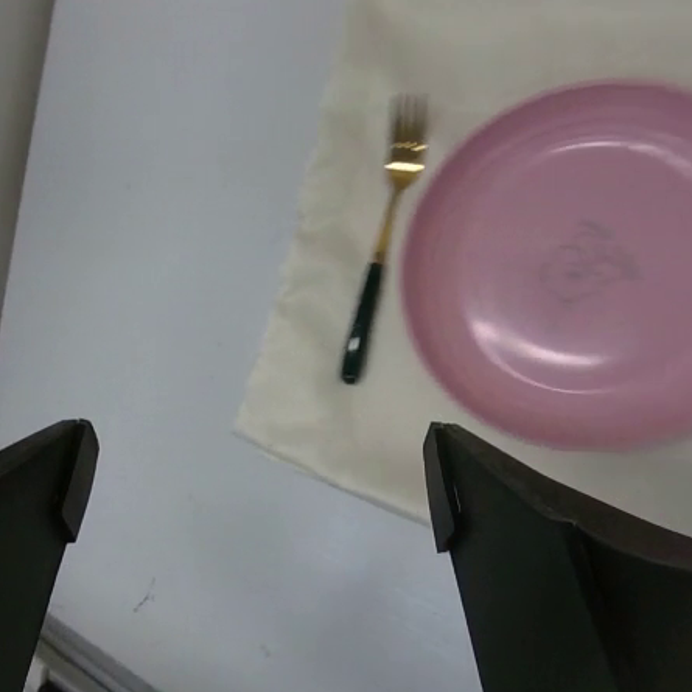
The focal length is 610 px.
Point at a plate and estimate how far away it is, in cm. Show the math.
Location: (587, 286)
Edge pixels: (583, 86), (583, 448)
Size in the image = 448 − 86 = 362 px
Real size ≈ 20.4 cm
Depth = focal length × real size ÷ size in the image = 610 × 20.4 ÷ 362 = 34.4 cm
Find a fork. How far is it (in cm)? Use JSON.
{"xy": [375, 268], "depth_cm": 40.5}
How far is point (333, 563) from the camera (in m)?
0.42
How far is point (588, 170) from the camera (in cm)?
34.1
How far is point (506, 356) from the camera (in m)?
0.36
